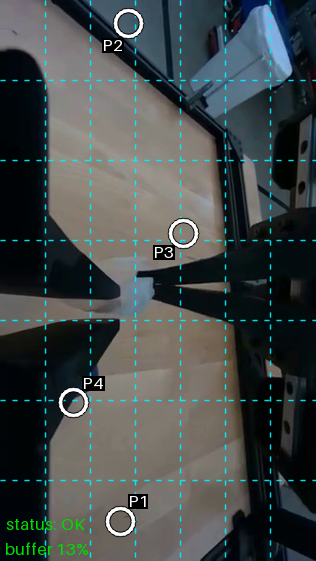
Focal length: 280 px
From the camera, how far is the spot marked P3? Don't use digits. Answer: forty-eight centimetres
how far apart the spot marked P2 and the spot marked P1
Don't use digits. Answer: two hundred forty-one centimetres
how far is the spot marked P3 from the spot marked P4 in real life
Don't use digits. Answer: thirty-one centimetres
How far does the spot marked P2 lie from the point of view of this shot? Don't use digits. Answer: one hundred seventy-eight centimetres
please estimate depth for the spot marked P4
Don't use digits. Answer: twenty-nine centimetres
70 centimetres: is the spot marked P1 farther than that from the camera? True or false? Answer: false
